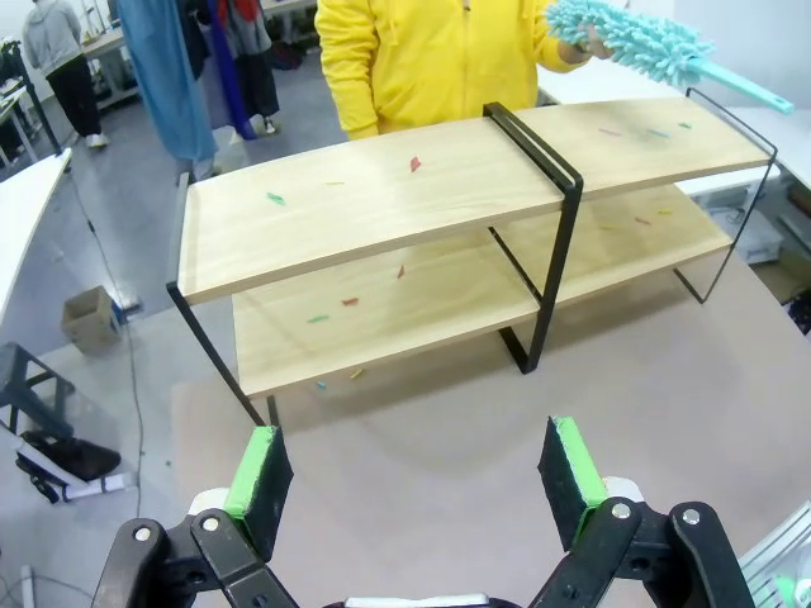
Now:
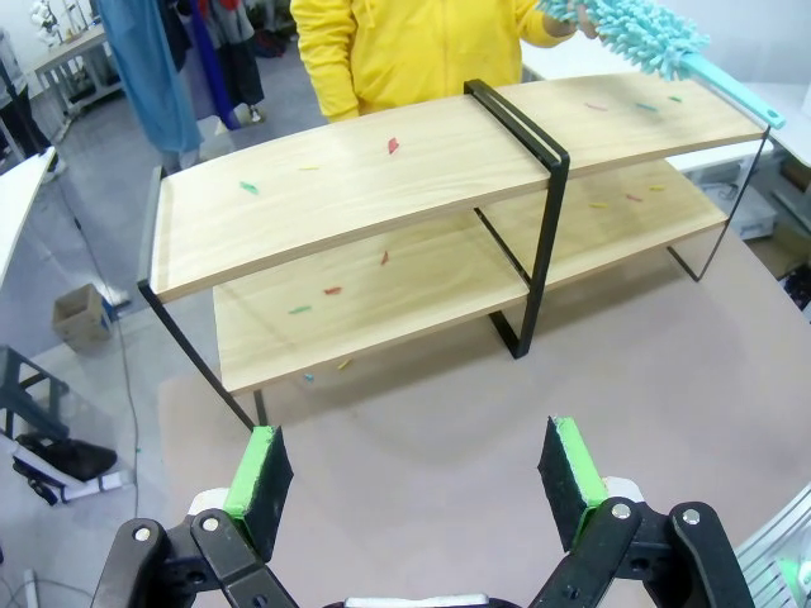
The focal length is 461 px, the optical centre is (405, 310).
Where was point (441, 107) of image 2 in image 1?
[461, 128]
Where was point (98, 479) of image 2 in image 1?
[101, 480]
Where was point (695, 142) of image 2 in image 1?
[703, 168]
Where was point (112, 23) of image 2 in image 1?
[131, 28]
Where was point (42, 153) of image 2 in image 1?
[58, 154]
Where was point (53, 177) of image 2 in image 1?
[68, 179]
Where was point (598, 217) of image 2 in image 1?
[608, 238]
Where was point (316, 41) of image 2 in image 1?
[339, 55]
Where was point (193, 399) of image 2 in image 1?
[206, 402]
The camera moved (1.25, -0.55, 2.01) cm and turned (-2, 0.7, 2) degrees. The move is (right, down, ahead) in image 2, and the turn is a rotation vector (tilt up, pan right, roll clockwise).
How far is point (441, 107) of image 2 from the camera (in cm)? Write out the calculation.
Same point in image 1: (461, 128)
Lens distortion: too large to triangulate
Depth by eye ≈ 52.7 cm
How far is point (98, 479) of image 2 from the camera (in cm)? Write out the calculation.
Same point in image 1: (101, 480)
Lens distortion: too large to triangulate
Depth by eye ≈ 137.6 cm
